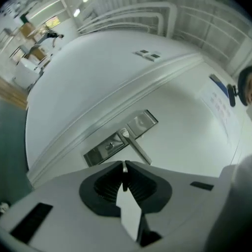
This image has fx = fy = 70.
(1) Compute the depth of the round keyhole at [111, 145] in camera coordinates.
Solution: 27.3cm
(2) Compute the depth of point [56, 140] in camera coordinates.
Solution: 29.4cm
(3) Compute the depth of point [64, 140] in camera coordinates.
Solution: 29.5cm
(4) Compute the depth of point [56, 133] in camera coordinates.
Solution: 30.8cm
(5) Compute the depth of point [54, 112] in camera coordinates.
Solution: 38.8cm
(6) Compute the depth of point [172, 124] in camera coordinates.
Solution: 27.2cm
